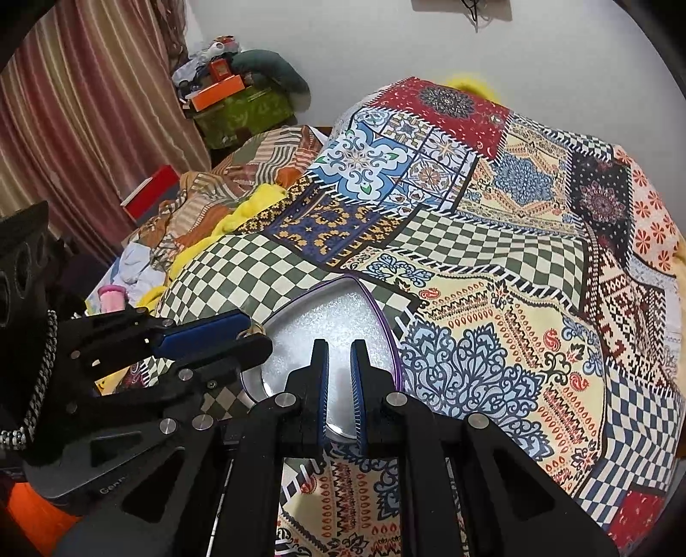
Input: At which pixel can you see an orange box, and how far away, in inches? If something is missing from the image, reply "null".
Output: x=217, y=91, 38.2 inches
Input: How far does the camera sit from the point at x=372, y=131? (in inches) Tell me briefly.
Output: I'd estimate 14.0 inches.
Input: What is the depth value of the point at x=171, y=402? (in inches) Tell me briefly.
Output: It's roughly 3.2 inches from the lens.
